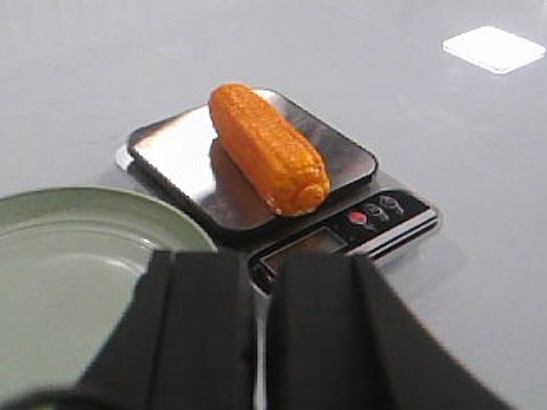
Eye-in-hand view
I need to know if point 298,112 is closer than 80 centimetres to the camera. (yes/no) yes
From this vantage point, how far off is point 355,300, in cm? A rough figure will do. 10
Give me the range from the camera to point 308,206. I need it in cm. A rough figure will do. 50
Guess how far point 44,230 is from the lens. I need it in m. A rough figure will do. 0.54
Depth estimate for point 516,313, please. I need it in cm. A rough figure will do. 51
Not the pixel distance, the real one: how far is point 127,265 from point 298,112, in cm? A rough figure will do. 18
